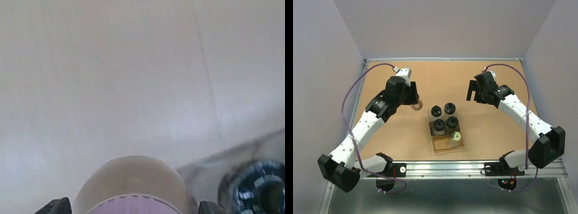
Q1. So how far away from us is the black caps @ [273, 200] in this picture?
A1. About 24.5 cm.

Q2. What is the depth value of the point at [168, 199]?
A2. About 14.0 cm.

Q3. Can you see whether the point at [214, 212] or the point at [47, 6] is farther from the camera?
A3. The point at [47, 6].

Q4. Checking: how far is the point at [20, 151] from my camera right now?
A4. About 36.2 cm.

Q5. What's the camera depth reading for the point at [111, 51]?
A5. About 39.4 cm.

